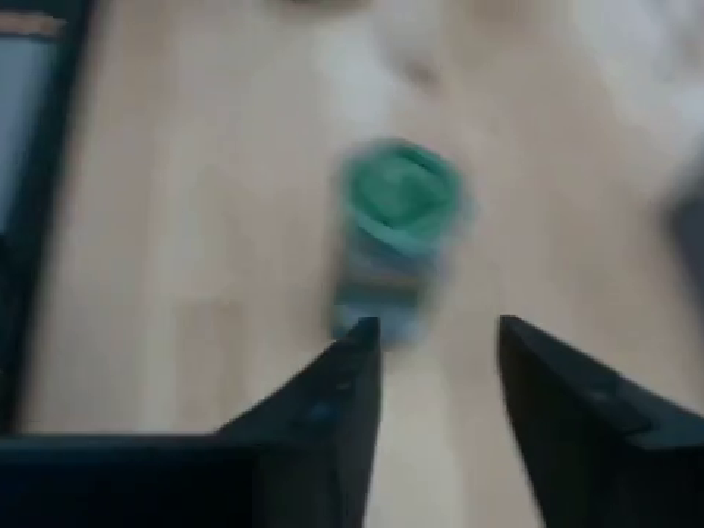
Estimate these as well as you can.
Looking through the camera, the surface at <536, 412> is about 8.3 centimetres away.
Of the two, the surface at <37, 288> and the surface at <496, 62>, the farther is the surface at <496, 62>.
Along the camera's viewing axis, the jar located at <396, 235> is 16.8 centimetres out.
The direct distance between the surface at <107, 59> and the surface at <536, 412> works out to 35.2 centimetres.
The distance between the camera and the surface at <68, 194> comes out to 27.4 centimetres.
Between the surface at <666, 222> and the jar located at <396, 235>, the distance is 22.2 centimetres.
